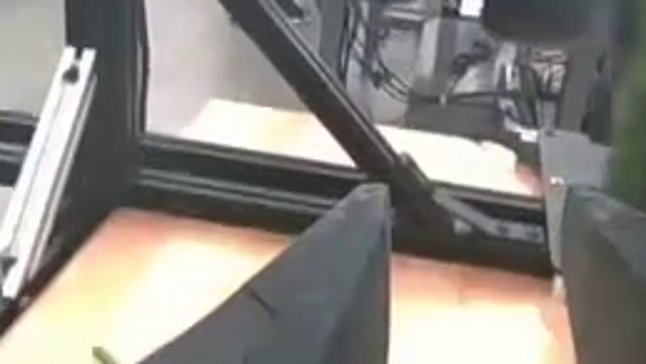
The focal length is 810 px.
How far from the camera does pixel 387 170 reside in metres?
0.51

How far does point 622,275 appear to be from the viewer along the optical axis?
8.3 centimetres

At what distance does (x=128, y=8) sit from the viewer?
1.643 ft

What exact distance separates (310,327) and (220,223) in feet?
1.59

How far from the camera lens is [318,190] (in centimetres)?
56.0

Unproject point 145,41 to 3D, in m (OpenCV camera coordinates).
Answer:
(-0.117, -0.094, 0.551)

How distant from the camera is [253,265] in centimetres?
51.3

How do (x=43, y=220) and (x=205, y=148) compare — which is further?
(x=205, y=148)

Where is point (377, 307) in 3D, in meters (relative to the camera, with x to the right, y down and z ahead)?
(0.006, 0.013, 0.088)

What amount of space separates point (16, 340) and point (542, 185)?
35.4 cm

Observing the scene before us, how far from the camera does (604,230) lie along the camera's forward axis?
8.9 cm

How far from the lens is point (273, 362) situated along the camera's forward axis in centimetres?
6.5

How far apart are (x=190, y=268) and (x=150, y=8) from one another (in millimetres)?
174

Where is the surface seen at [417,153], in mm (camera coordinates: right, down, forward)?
(76, -23, 651)

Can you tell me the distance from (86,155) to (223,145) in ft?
0.34

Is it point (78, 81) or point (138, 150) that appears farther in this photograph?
point (138, 150)

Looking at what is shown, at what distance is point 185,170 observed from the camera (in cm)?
57.5

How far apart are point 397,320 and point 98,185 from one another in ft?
0.69

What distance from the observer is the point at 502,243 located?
1.704ft
